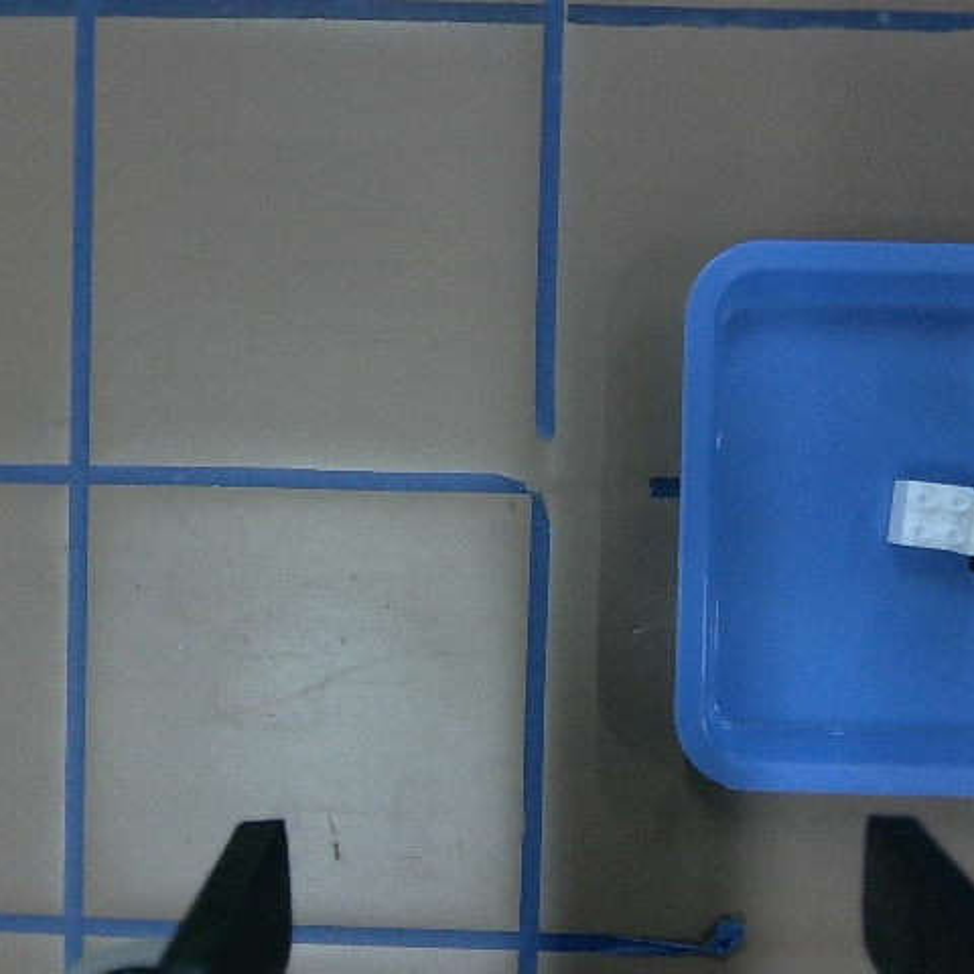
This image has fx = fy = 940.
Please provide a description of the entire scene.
A flat, greyish-tan surface is marked with strips of tape that form a grid. A blue plastic container on the right holds a pale, studded toy brick and extends beyond the edge of the view. Two dark gripper fingers are visible near the bottom of the image.
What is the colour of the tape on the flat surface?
Blue
The tray at pixel (705, 607), relative to the gripper: left side or right side?
right
On which side, left or right, of the fingers is the blocks at pixel (964, 520)?
right
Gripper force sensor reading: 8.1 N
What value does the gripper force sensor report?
8.1 N
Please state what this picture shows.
The picture shows an overhead view of a taped surface with a blue container holding a pale studded brick, with dark gripper fingers at the lower edge.
